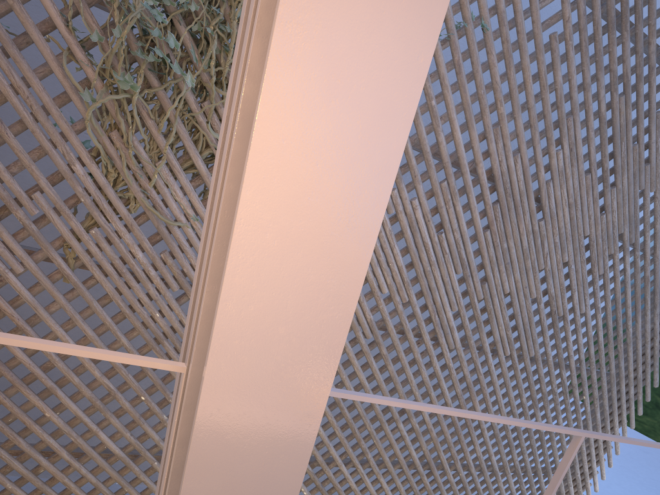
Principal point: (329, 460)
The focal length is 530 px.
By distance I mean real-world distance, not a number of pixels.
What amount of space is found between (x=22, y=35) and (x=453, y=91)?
1.57 metres

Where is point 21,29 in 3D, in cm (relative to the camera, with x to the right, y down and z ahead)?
(-147, -206, 253)

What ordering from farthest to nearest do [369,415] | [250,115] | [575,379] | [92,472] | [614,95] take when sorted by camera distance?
[369,415] > [575,379] > [614,95] > [92,472] > [250,115]

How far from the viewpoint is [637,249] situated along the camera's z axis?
3055mm

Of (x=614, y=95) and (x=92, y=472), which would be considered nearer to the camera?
(x=92, y=472)

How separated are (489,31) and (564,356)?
315 centimetres

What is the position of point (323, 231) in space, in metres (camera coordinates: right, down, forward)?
(-0.01, -0.23, 0.54)

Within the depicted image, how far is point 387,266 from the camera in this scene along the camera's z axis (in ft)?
7.82

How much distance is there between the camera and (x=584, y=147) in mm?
3849

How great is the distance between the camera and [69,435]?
6.92 feet

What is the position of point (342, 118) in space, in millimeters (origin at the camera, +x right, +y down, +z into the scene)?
(12, -317, 492)

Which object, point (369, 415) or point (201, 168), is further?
point (369, 415)

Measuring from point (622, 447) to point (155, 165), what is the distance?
31.9ft

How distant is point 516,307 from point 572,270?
1.29 ft

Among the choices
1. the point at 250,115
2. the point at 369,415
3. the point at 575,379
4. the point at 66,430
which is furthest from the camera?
the point at 369,415

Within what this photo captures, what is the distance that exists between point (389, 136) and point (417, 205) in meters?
1.97

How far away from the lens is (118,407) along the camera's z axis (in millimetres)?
3564

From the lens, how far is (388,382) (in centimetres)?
278

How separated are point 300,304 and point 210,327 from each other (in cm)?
12

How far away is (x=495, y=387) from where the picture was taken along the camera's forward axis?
122 inches

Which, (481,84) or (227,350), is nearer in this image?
(227,350)

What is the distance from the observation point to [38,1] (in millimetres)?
2508

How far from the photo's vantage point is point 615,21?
2.30 meters
